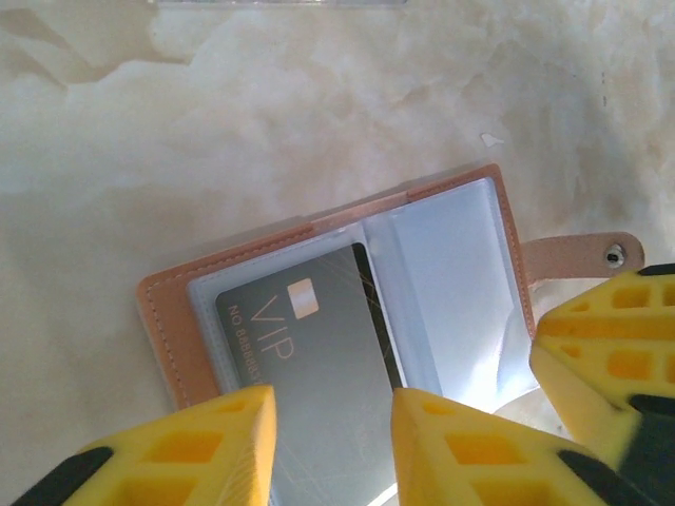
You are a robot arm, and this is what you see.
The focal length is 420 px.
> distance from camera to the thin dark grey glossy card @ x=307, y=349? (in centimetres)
13.3 centimetres.
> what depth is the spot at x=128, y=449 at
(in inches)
2.5 inches.
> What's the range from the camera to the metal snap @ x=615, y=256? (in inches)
6.9 inches.
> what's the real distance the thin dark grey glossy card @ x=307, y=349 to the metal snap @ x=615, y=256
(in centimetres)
13.8 centimetres.
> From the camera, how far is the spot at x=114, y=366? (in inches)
4.4 inches.
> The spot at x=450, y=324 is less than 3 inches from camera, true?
No.
